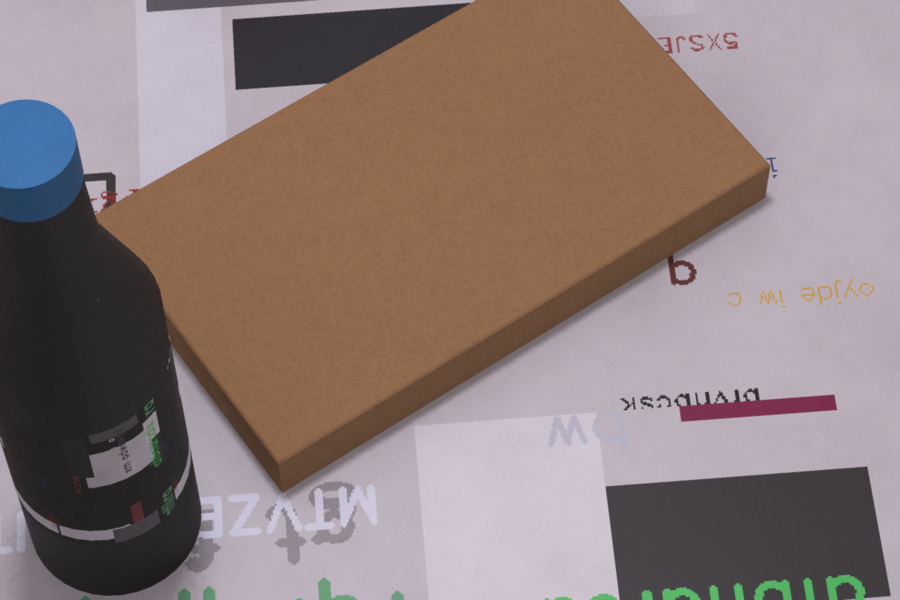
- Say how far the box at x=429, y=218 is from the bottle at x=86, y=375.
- Roughly 20.8 cm.
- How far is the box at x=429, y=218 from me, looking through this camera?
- Roughly 98.5 cm.
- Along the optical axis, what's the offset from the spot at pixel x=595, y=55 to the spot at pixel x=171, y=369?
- Roughly -16.8 cm.
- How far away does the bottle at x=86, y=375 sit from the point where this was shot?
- Roughly 81.1 cm.
